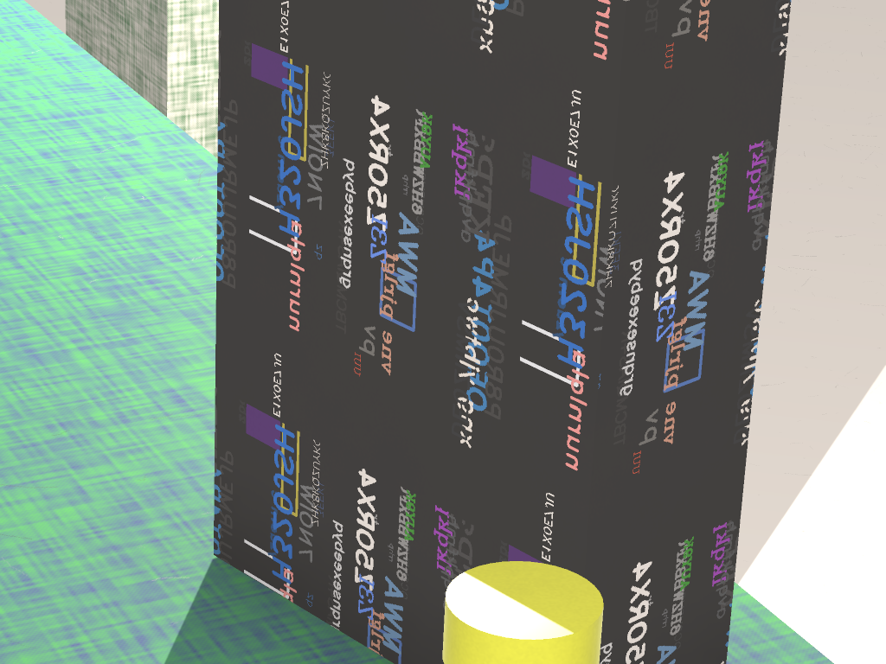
Along the camera's viewing axis, the spot at (241, 147) is 75.4 cm out.
Along the camera's viewing axis, the spot at (348, 239) is 72.9 cm out.
Along the camera's viewing axis, the spot at (792, 605) is 244.6 cm out.
Along the camera's viewing axis, the spot at (107, 462) is 86.9 cm out.
Along the camera's viewing axis, the spot at (204, 178) is 110.4 cm out.
